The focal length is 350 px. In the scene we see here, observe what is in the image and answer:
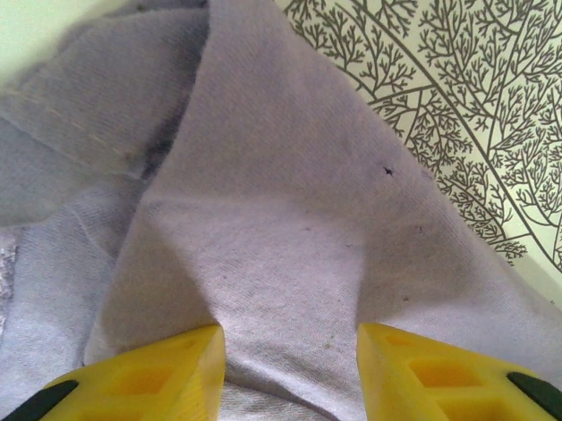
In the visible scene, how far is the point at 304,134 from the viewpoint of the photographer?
6.7cm

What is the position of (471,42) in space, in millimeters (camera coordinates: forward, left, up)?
(77, -42, 38)

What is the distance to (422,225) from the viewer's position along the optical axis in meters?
0.082

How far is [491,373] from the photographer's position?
6.3 centimetres

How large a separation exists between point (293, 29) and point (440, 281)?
0.071 metres

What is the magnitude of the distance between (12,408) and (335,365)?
0.284 ft

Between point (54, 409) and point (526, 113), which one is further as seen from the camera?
point (526, 113)

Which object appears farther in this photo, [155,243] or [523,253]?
[523,253]

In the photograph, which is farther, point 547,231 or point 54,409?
point 547,231

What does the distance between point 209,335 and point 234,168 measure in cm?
4.2

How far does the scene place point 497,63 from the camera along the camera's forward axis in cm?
8.0

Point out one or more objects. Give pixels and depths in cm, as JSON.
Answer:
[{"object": "lavender cloth", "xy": [282, 201], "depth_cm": 7.4}]

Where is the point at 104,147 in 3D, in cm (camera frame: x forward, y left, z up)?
(6.6, 3.4, 1.2)

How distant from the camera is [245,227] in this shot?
7.7cm

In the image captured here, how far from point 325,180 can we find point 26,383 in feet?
0.298

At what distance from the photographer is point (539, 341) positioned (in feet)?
0.369

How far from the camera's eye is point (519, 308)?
10.1 centimetres

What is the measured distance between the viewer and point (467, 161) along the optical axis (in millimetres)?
90
